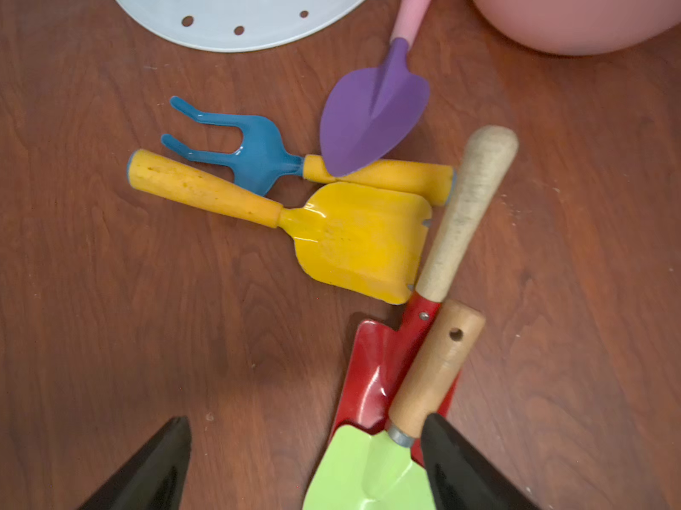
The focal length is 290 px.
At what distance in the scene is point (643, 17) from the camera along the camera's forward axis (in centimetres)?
17.4

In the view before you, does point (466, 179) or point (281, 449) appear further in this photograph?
point (281, 449)

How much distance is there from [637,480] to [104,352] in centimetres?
35.5

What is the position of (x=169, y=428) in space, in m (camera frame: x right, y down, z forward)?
(-0.051, 0.048, 0.078)

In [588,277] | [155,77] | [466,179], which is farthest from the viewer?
[155,77]

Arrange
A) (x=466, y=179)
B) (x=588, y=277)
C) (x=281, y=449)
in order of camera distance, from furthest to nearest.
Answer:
(x=588, y=277) > (x=281, y=449) > (x=466, y=179)

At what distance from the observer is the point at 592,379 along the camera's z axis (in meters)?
0.197

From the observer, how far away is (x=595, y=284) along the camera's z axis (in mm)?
206

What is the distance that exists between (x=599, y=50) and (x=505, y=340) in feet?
0.591

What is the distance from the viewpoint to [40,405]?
7.31 inches

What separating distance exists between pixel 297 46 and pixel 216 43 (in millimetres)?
67

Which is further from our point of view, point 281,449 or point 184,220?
point 184,220

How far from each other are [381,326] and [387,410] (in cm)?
5.0

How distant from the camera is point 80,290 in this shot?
199mm

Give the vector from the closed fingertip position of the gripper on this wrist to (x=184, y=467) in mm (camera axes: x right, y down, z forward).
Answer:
(-37, 9, -12)

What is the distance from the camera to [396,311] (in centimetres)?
20.0

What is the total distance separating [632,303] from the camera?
0.205m

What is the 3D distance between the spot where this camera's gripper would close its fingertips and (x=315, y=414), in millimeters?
107

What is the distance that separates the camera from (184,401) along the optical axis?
188 millimetres

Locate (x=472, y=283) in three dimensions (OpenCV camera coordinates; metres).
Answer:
(0.087, 0.018, 0.205)

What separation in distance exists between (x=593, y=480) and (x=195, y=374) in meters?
0.259

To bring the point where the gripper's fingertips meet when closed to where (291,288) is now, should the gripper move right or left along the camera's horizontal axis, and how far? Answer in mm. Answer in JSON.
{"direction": "left", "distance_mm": 25}

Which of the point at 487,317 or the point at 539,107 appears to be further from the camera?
the point at 539,107

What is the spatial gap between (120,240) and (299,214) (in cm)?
14.4

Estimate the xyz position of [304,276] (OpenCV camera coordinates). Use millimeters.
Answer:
(-27, 15, 203)

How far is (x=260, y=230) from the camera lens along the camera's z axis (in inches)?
8.19

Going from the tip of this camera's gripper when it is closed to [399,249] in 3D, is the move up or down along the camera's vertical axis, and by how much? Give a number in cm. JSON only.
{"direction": "up", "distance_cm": 5.6}
